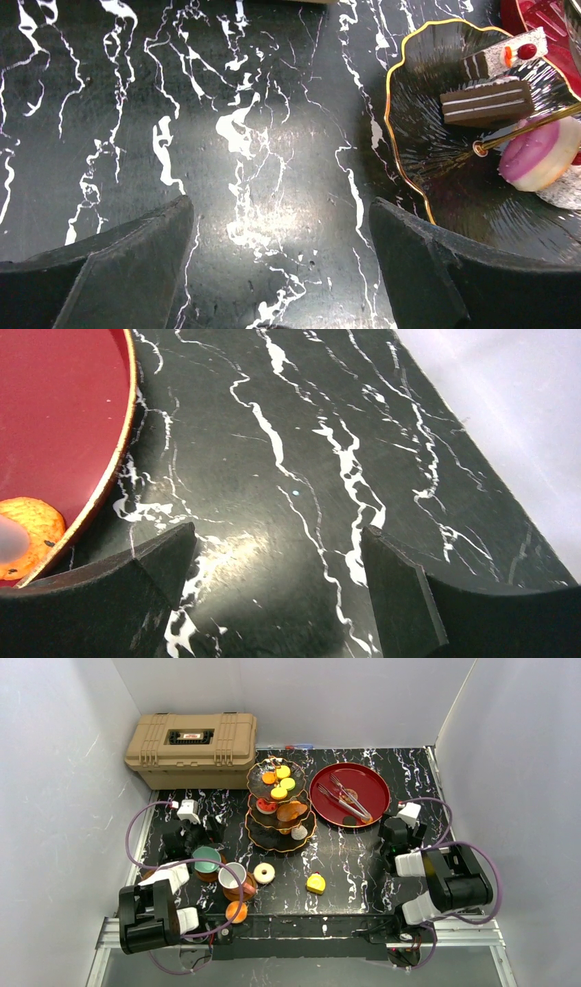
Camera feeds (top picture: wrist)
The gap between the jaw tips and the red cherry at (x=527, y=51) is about 0.27 meters.
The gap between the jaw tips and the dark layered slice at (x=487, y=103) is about 0.23 meters.
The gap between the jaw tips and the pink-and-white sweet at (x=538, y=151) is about 0.22 meters.
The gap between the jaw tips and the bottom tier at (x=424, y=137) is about 0.18 meters.
